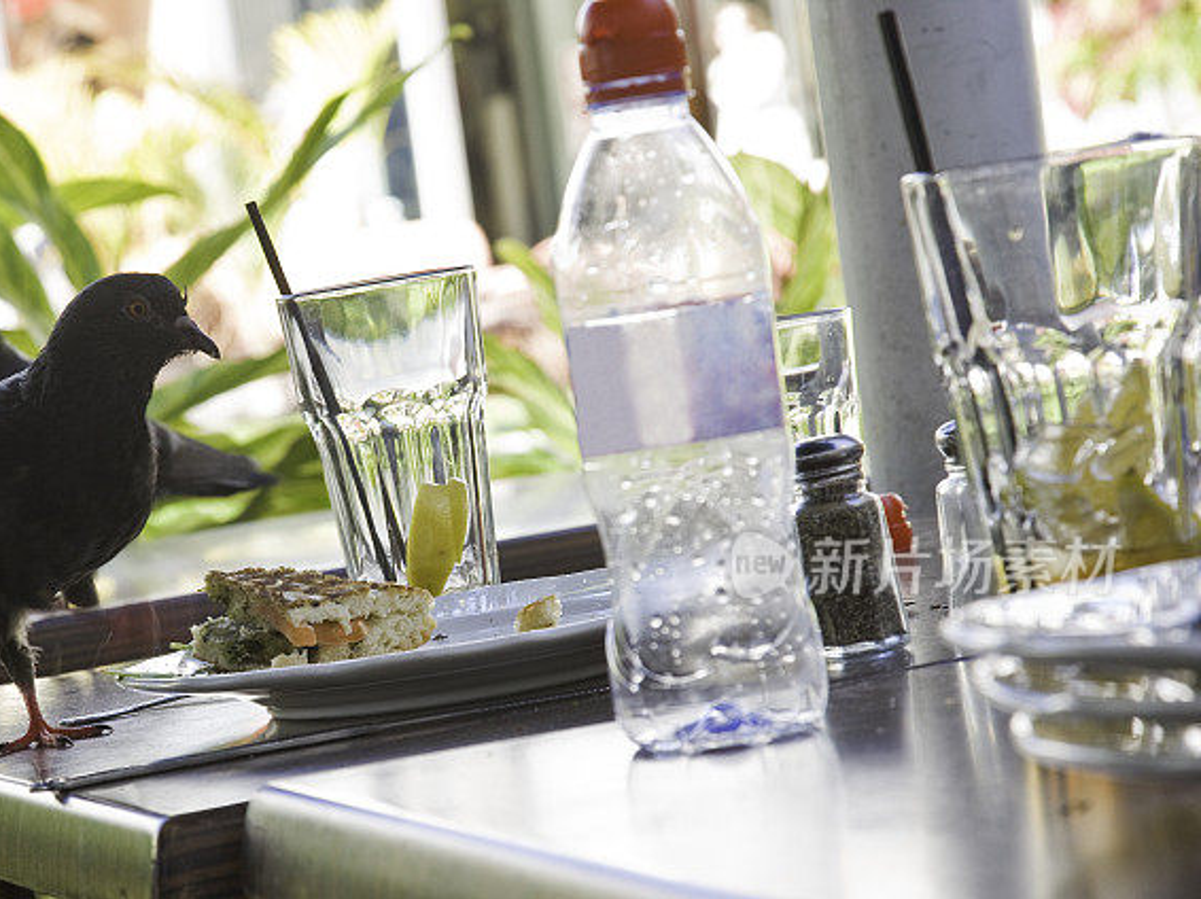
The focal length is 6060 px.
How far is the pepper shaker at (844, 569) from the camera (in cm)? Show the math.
Opposite edges: (824, 435), (864, 666)
True size ≈ 7.9 cm
Apparent size = √((864 − 824)² + (666 − 435)²) = 234 px
Depth = focal length × true size ÷ apparent size = 6060 × 7.9 ÷ 234 = 204.6 cm
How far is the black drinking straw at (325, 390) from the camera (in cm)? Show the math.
Opposite edges: (251, 201), (397, 573)
True size ≈ 15.0 cm
Apparent size = √((397 − 251)² + (573 − 201)²) = 400 px
Depth = focal length × true size ÷ apparent size = 6060 × 15.0 ÷ 400 = 227.2 cm
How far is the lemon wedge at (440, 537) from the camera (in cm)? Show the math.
Opposite edges: (455, 478), (430, 595)
True size ≈ 4.4 cm
Apparent size = √((455 − 430)² + (595 − 478)²) = 120 px
Depth = focal length × true size ÷ apparent size = 6060 × 4.4 ÷ 120 = 222.2 cm
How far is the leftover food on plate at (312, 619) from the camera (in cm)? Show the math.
Opposite edges: (194, 627), (436, 625)
True size ≈ 8.4 cm
Apparent size = √((436 − 194)² + (627 − 625)²) = 242 px
Depth = focal length × true size ÷ apparent size = 6060 × 8.4 ÷ 242 = 210.3 cm
